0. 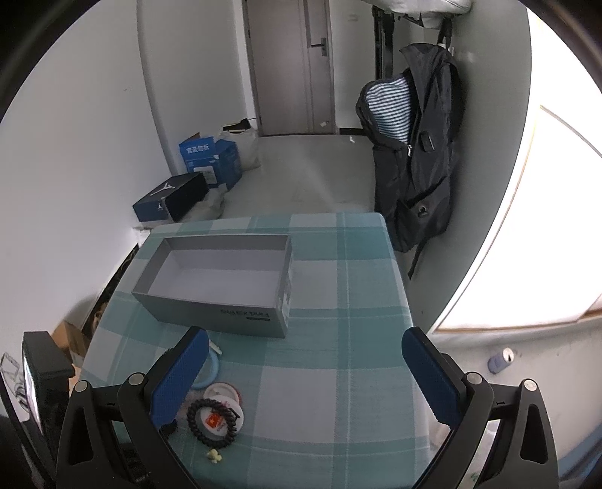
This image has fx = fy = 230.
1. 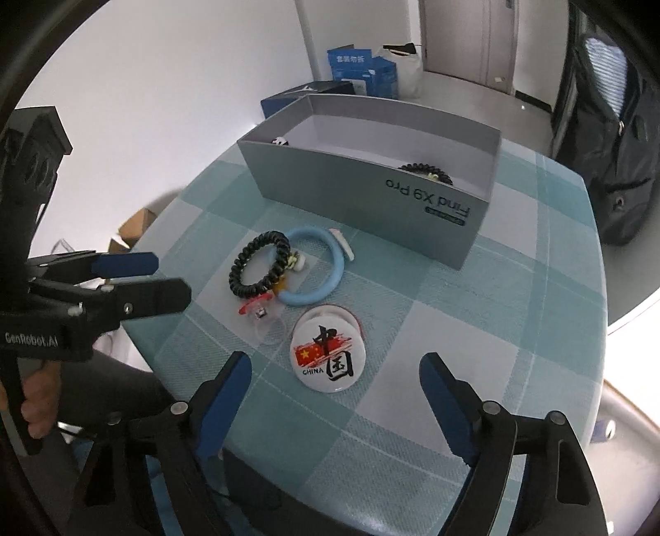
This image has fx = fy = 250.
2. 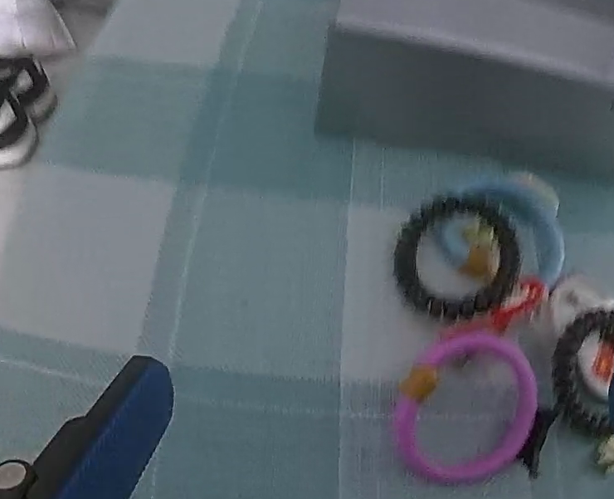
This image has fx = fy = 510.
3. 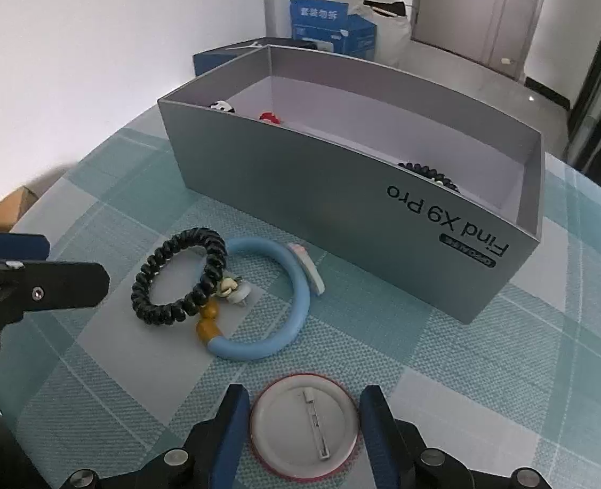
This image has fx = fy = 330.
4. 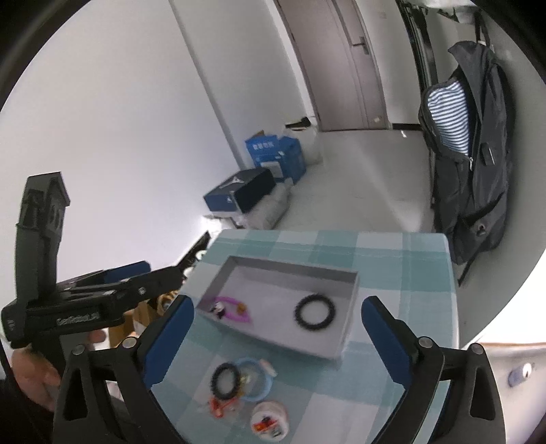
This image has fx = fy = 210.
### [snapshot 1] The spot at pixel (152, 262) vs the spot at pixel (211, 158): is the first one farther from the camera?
nope

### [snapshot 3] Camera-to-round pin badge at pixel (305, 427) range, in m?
Roughly 0.106 metres from the viewpoint.

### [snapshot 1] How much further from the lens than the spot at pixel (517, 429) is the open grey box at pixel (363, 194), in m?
Around 0.094 metres, I think.

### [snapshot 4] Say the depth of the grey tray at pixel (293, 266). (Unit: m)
0.250 metres or so.

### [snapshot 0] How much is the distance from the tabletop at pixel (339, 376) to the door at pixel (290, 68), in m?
Close to 2.513 metres.

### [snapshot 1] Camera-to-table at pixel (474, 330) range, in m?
Approximately 0.133 metres.

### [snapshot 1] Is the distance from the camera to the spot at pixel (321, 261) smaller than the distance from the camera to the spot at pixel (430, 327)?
nope

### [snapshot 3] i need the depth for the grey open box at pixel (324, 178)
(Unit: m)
The depth is 0.128 metres.

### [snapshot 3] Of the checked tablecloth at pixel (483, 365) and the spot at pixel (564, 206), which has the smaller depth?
It looks like the checked tablecloth at pixel (483, 365) is nearer.

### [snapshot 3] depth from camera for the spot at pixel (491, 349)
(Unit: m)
0.126 metres or so.

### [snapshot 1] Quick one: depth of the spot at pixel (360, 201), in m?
Around 0.154 metres.

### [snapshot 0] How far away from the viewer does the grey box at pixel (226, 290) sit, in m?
Close to 0.282 metres.

